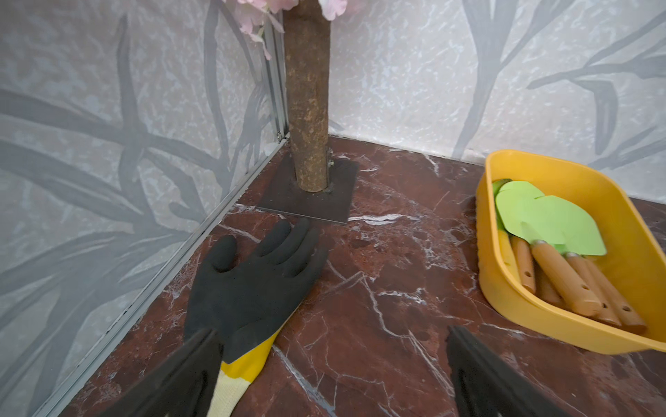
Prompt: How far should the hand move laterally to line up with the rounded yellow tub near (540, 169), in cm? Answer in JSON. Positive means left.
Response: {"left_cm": -32.2}

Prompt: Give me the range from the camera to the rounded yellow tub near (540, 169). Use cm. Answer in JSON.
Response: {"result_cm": 35.9}

